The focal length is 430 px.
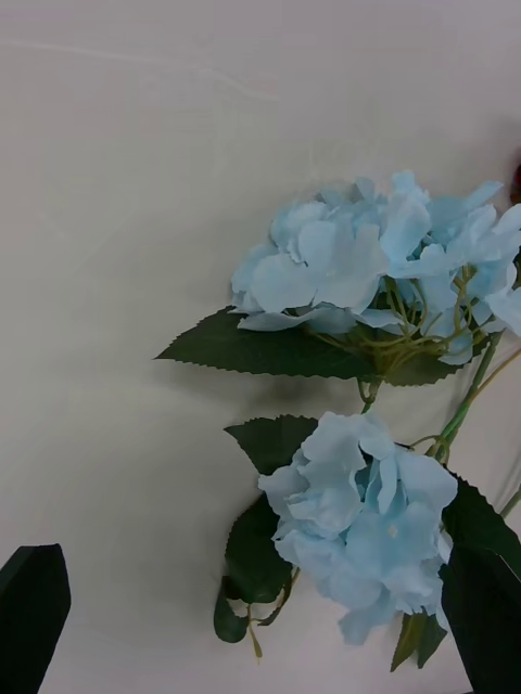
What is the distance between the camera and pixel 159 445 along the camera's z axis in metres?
0.236

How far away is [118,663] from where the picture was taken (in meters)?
0.260

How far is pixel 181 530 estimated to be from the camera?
9.98 inches

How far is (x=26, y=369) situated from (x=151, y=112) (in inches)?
5.34

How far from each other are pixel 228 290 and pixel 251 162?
0.067 metres

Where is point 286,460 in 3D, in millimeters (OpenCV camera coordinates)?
(16, 63, 237)

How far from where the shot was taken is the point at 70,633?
24.4 cm

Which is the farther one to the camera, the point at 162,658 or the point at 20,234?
the point at 162,658

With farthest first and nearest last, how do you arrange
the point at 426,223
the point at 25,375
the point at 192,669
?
the point at 192,669 > the point at 25,375 > the point at 426,223

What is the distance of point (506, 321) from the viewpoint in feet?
0.680

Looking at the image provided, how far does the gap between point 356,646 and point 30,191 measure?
1.247ft

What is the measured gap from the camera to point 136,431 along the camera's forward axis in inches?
9.04

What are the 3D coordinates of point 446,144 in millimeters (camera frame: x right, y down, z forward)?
(113, -122, 254)

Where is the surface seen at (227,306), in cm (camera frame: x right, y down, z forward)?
(-1.7, -2.2, 23.1)

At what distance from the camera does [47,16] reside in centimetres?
17.6

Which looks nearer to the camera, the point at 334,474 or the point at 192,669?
the point at 334,474

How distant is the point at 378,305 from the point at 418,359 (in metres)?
0.096

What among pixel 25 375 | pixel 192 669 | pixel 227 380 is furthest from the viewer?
pixel 192 669

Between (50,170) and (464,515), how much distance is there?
0.849 ft

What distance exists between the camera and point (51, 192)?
0.626 ft

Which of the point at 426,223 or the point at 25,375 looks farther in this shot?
the point at 25,375

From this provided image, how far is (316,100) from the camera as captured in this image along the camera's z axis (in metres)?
0.222

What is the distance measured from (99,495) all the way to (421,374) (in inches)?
8.37
